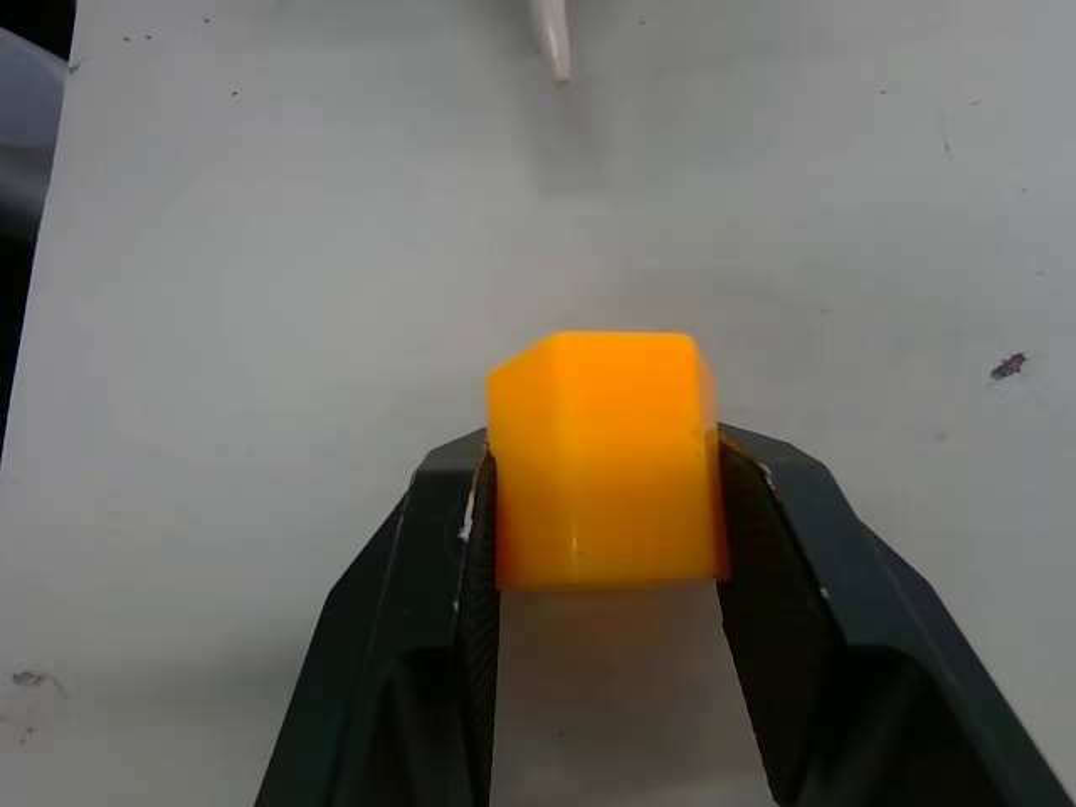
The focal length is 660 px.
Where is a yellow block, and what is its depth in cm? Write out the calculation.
Pixel: (602, 419)
Edge pixels: (597, 332), (613, 586)
Size in pixels = √((613 − 597)² + (586 − 332)²) = 255 px
Real size ≈ 3.0 cm
Depth = focal length × real size / size in pixels = 660 × 3.0 / 255 = 7.8 cm
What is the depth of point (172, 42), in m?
0.129
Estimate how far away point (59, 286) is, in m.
0.110
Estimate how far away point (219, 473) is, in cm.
10.0
